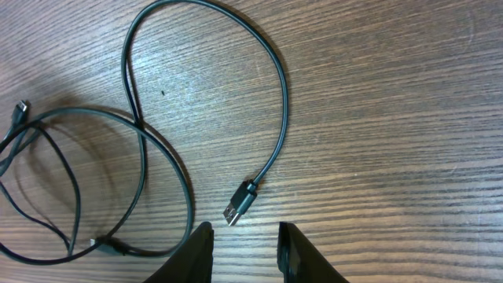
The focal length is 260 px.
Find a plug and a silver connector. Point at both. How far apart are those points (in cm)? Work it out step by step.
Plug: at (245, 195), depth ≈ 17.2 cm
Silver connector: at (231, 215), depth ≈ 18.5 cm
Offset across the image ≈ 2.0 cm
Depth offset = 18.5 - 17.2 = 1.3 cm
Distance = √(offset across the image² + depth offset²) = √(2.0² + 1.3²) = 2.4 cm
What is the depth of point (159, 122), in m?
0.18
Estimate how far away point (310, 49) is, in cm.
13.9
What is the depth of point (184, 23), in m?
0.16
